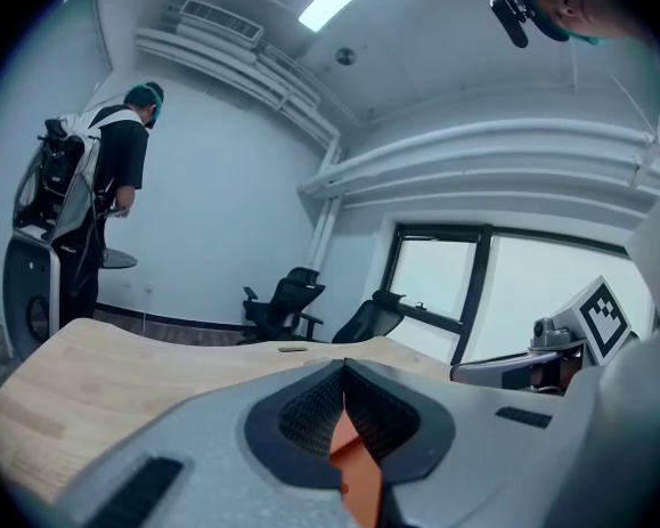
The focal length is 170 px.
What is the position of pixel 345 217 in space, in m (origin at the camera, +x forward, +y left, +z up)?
(2.152, -0.200, 0.596)

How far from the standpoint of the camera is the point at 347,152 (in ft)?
7.78

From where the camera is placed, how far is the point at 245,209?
1.85m

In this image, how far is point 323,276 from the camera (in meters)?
2.16

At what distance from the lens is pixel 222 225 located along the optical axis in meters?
1.71

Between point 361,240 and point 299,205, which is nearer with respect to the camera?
point 361,240

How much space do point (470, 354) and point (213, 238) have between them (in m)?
2.63

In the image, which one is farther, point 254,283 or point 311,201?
point 311,201

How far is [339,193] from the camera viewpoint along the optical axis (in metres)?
1.98

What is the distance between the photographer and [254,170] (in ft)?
6.04

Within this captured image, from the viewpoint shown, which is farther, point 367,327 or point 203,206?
point 203,206

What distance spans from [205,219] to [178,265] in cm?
55.4

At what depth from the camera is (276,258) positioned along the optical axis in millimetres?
2142

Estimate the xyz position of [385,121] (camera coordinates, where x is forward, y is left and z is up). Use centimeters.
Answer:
(191.3, -73.2, 194.1)

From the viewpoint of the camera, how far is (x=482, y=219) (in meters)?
1.10

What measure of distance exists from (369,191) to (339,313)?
1.38 metres

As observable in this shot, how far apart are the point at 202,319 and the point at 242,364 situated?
5.849ft
